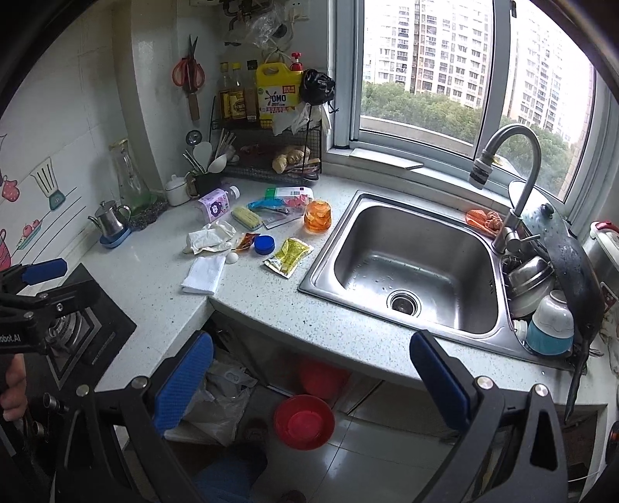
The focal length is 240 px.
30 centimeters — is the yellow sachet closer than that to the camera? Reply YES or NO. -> NO.
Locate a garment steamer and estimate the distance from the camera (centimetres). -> I don't see the garment steamer anywhere in the frame.
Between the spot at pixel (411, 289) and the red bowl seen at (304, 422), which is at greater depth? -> The red bowl seen at (304, 422).
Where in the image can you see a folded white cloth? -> (204, 275)
